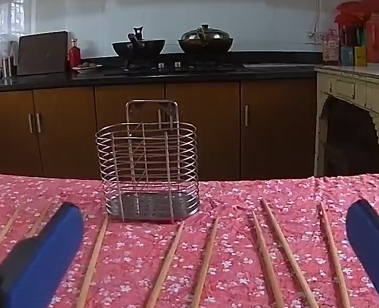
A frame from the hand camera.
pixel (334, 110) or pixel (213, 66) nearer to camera Pixel (334, 110)
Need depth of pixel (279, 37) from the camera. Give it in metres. 1.97 m
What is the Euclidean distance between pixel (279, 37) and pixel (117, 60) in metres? 1.11 m
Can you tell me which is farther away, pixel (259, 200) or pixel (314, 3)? Pixel (314, 3)
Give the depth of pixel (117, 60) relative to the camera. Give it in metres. 2.05 m
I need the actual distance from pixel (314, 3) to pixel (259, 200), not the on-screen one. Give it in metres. 1.90 m
